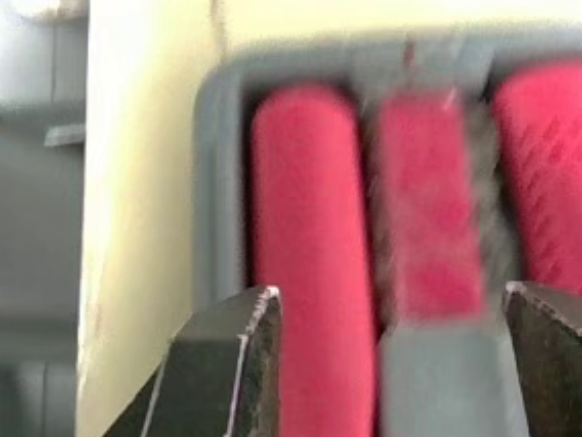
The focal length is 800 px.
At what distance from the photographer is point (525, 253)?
14.8cm

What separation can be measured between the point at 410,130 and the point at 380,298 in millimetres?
34

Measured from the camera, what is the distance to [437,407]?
5.20 inches

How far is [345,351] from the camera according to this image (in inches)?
5.42

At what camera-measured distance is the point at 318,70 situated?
0.157m

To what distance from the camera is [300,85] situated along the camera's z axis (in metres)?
0.158

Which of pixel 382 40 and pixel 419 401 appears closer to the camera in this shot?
pixel 419 401

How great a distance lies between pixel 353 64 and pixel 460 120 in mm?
23

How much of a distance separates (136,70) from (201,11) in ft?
0.072

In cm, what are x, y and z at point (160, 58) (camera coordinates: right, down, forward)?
(-3.1, -3.8, 19.2)

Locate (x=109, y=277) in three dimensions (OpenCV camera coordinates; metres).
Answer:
(-0.038, 0.012, 0.169)

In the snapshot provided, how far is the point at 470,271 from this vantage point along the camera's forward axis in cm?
14.2

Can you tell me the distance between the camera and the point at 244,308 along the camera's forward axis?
0.083 m

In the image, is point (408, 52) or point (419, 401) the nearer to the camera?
point (419, 401)

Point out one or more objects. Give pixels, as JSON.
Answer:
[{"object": "grey band", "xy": [443, 409]}]

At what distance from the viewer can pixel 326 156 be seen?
5.97 inches

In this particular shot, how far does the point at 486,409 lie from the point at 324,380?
0.090 feet
